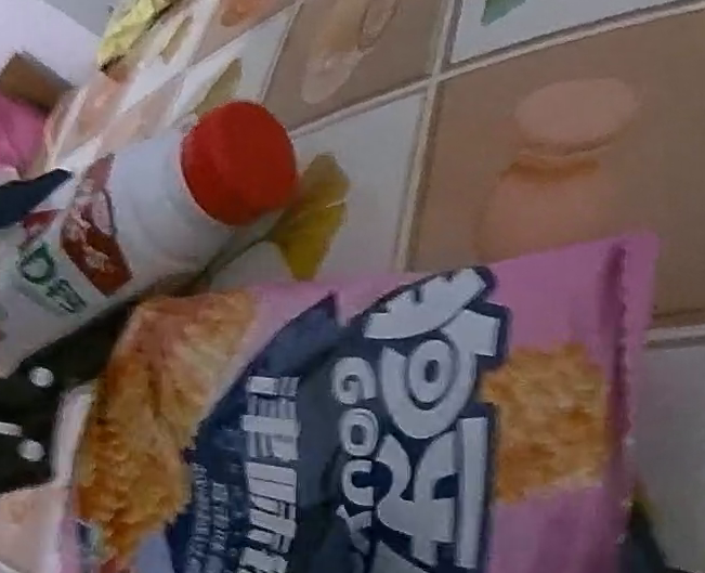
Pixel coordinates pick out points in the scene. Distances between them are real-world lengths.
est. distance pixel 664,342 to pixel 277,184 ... 127 mm
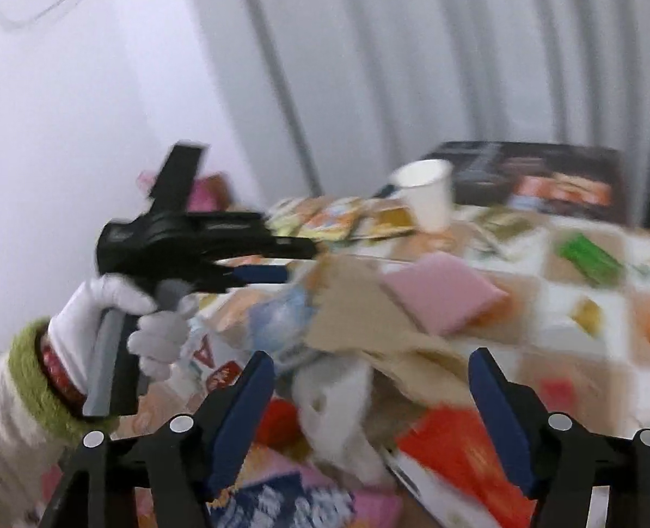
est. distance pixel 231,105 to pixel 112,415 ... 1184 mm
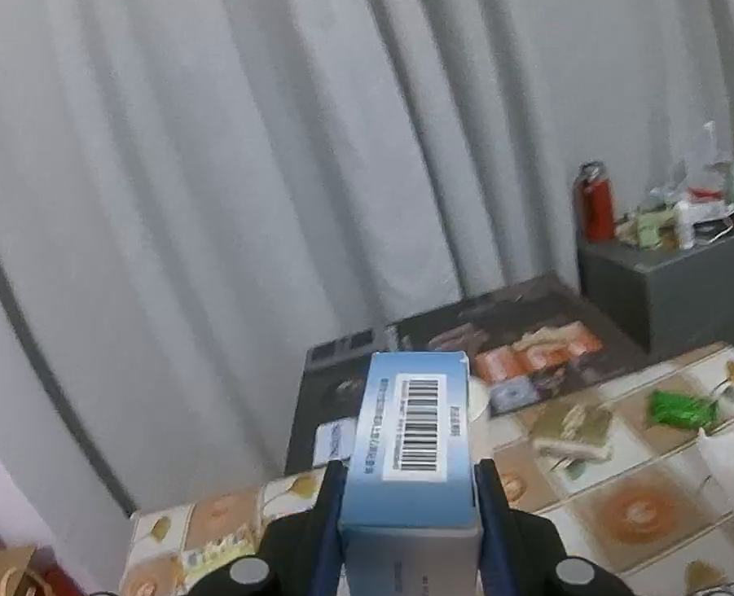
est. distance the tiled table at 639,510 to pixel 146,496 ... 1217 mm
